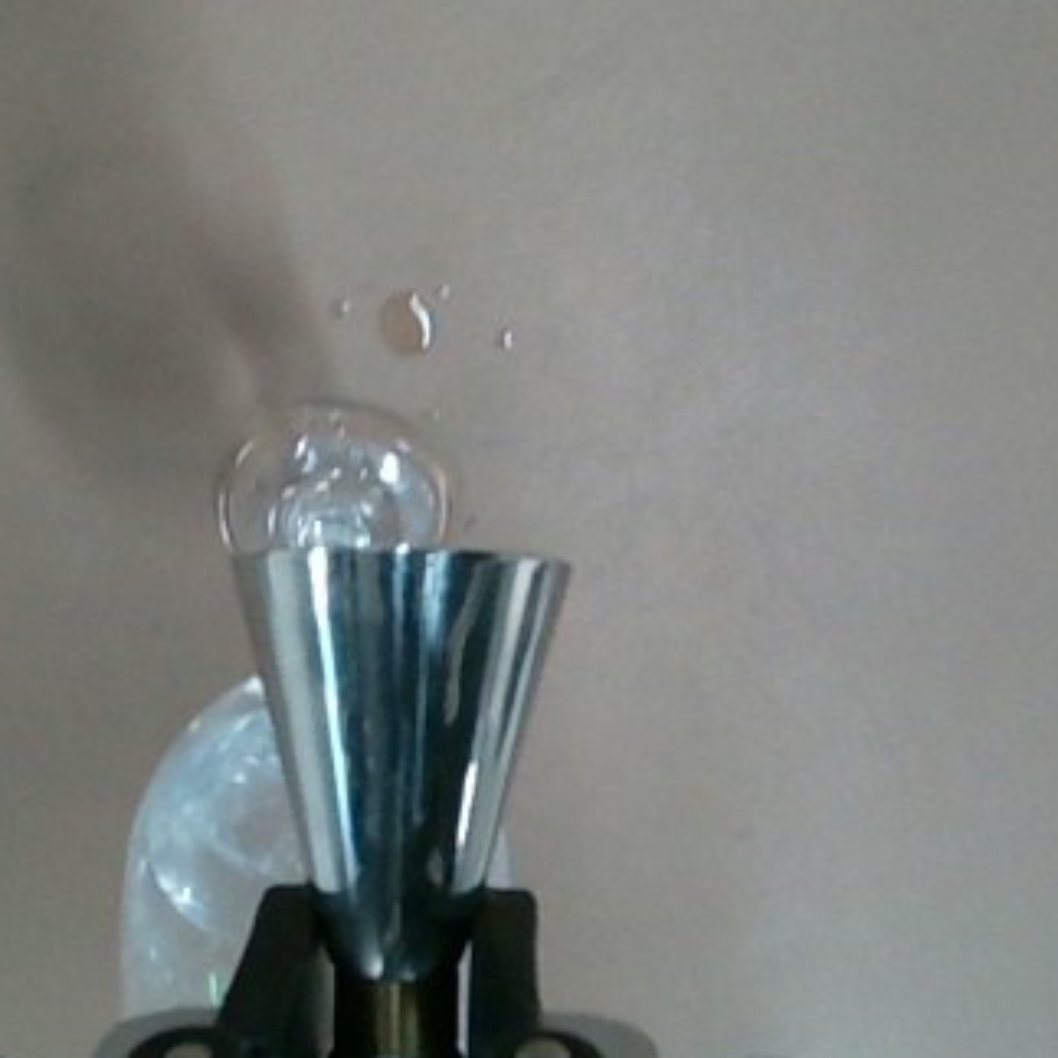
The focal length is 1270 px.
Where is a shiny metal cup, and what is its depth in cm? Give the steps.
Position in the image: (394, 653)
Edge pixels: (401, 548), (401, 981)
Span in pixels = 981 - 548 = 433 px
Real span: about 5.0 cm
Distance from the camera = focal length * real span / span in pixels = 1270 * 5.0 / 433 = 14.7 cm
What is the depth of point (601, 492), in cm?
38.1
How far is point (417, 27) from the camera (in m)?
0.308
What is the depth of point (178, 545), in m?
0.381
